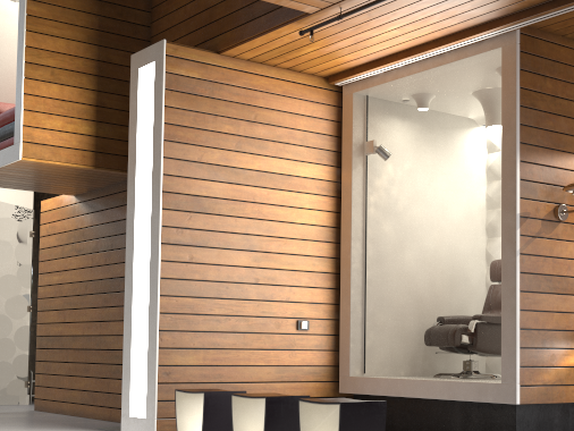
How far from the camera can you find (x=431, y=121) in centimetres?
932

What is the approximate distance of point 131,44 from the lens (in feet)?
30.0

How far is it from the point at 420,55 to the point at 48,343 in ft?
16.9

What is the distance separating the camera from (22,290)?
11.8m

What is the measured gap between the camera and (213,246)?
8.03m

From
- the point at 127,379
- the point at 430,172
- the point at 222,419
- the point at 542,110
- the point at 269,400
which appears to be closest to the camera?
the point at 269,400

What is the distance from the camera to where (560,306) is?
7310 mm

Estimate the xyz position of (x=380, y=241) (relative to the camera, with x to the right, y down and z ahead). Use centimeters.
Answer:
(82, 23, 882)

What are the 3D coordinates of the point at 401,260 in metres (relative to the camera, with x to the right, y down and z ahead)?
(1.02, 0.40, 8.93)

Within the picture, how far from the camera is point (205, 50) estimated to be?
8205mm

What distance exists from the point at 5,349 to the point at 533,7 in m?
7.27

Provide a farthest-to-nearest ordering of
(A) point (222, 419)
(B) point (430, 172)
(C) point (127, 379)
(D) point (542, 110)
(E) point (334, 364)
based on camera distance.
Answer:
(B) point (430, 172) > (E) point (334, 364) > (C) point (127, 379) > (D) point (542, 110) > (A) point (222, 419)

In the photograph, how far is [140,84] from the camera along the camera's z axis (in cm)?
825

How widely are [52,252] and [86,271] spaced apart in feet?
2.98

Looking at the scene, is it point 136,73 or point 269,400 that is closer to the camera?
point 269,400

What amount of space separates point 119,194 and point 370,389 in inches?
120

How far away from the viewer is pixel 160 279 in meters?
7.72

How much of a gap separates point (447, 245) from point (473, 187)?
2.20 ft

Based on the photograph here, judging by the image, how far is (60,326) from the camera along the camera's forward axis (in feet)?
34.0

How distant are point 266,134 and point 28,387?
523 centimetres

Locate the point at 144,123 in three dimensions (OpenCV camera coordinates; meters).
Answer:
(-1.13, -0.73, 8.12)

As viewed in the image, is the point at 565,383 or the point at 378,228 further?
the point at 378,228

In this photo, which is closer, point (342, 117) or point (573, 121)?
point (573, 121)
